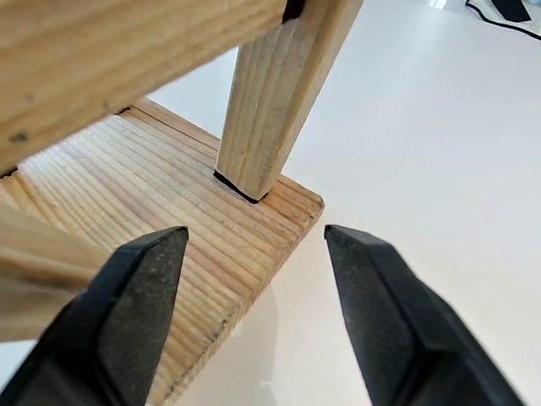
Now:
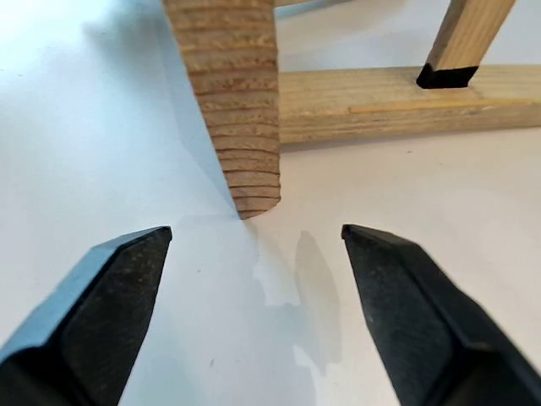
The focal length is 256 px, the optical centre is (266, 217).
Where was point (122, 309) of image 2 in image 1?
on the gripper
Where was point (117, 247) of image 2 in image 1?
on the gripper
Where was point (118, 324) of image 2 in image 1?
on the gripper
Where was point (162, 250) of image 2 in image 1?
on the gripper
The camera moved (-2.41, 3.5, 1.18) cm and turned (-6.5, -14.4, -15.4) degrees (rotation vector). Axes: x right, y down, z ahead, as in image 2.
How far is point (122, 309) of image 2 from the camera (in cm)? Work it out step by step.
Match in image 1: it moves with the camera, so can't triangulate
Depth ≈ 6.8 cm
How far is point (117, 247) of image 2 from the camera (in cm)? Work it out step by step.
Match in image 1: it moves with the camera, so can't triangulate
Depth ≈ 7.1 cm
